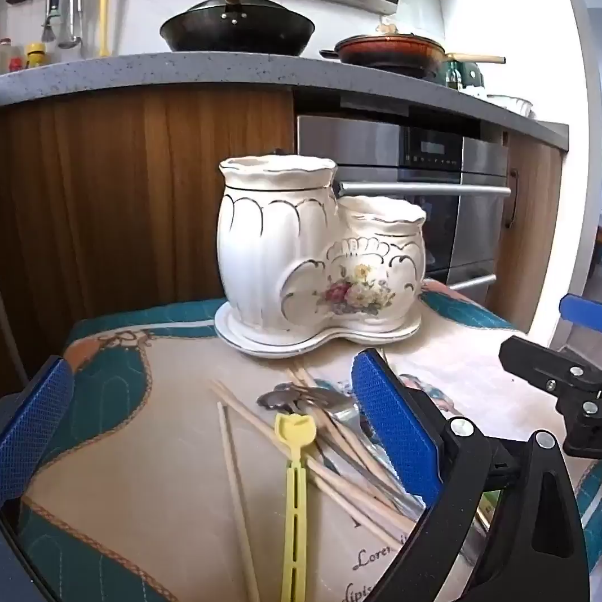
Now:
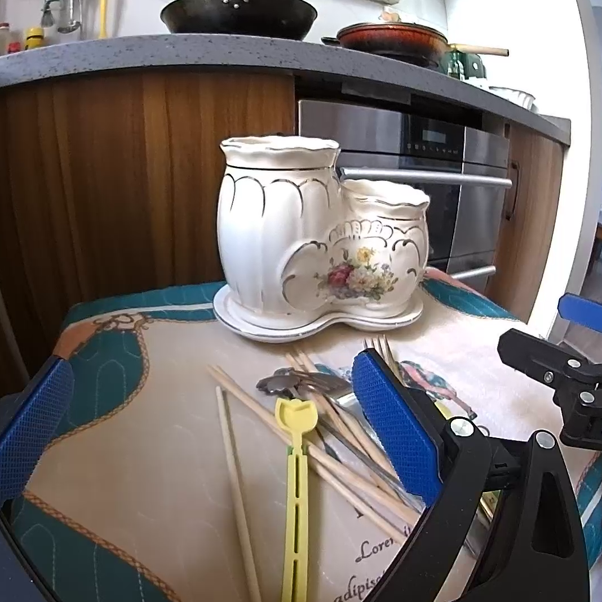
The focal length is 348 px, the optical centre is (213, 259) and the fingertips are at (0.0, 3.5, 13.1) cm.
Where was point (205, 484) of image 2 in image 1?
[207, 496]
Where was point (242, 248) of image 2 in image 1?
[242, 267]
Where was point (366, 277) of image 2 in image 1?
[364, 293]
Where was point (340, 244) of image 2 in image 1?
[337, 262]
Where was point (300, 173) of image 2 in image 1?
[297, 193]
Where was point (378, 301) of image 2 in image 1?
[376, 316]
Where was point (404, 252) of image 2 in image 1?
[401, 268]
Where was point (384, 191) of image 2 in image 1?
[381, 208]
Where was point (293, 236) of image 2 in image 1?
[291, 255]
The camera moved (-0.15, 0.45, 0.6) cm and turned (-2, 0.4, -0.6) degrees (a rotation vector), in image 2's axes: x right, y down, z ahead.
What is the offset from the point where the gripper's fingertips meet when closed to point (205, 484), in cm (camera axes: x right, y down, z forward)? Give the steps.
Match in image 1: (207, 496)
Lens distortion: too large to triangulate
Depth by eye: about 15.0 cm
Right of the camera: about -0.4 cm
Down from the camera: about 11.4 cm
From the fingertips = (right, down, depth) - fingertips = (-0.4, 11.4, 15.0) - (0.0, 3.5, 13.1) = (-0.4, 7.9, 1.9) cm
Is that point where the fingertips would close? no
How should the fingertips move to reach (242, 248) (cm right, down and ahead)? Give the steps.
Match in image 1: (242, 267)
Lens distortion: small
Corrected for the turn = (242, 267) rotated by (2, -0.4, 0.6) degrees = (240, 255)
Shift in y = 255 - 248 = 7 px, too small to triangulate
Depth by eye: about 23.0 cm
Right of the camera = (x - centre x) * depth / focal length = (242 - 213) * 23.0 / 348 = 1.9 cm
Down from the camera = (y - centre y) * depth / focal length = (248 - 259) * 23.0 / 348 = -0.7 cm
From the fingertips = (right, down, depth) - fingertips = (1.9, -0.7, 23.0) - (0.0, 3.5, 13.1) = (1.9, -4.2, 9.9) cm
Is that point where the fingertips would close? no
